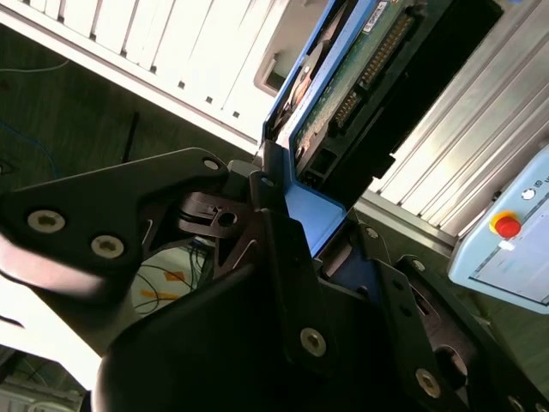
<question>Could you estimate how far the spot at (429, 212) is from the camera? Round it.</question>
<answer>21 inches.</answer>
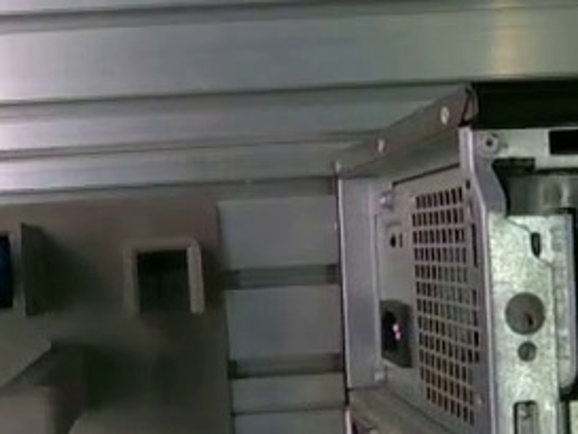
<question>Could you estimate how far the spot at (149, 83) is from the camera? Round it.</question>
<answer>15 inches.</answer>
